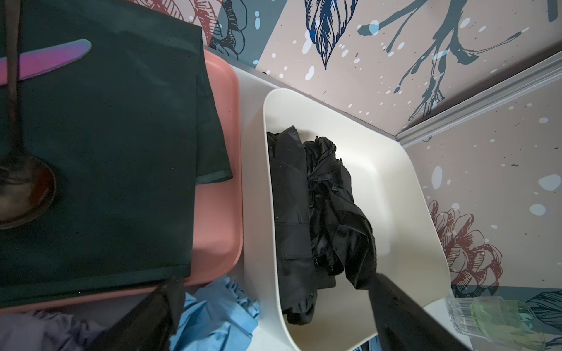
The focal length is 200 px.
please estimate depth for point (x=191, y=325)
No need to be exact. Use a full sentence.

The distance from the camera to point (x=191, y=325) comes out to 13 centimeters.

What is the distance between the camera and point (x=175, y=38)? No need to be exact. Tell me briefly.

The distance from the camera to point (x=175, y=38) is 24 centimeters.

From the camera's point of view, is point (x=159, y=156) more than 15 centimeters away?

Yes

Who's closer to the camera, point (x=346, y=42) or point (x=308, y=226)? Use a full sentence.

Checking point (x=346, y=42) against point (x=308, y=226), the one with less depth is point (x=308, y=226).

